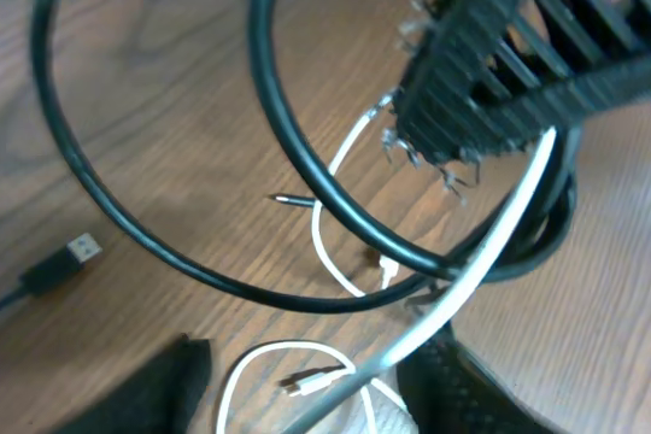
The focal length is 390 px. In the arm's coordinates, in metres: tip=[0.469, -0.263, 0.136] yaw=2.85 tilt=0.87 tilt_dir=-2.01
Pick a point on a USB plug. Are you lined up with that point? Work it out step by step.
USB plug: at (69, 261)
Where the gripper would land if it went straight down: (259, 370)
Error right in the picture: about -0.109 m
Error up in the picture: about 0.054 m
Picture right, in the arm's axes = (cos(yaw), sin(yaw)) = (cos(2.85), sin(2.85)) = (-0.958, 0.287)
Picture up, in the arm's axes = (-sin(yaw), cos(yaw)) = (-0.287, -0.958)
Move = error right * picture right + error up * picture up = -0.109 * (-0.958, 0.287) + 0.054 * (-0.287, -0.958) = (0.089, -0.083) m
New position = tip + move = (0.469, -0.263) + (0.089, -0.083) = (0.558, -0.346) m
Distance to move = sqrt(0.089^2 + (-0.083)^2) = 0.122 m
Lined up (within 0.02 m)? 0.122 >= 0.02, so no
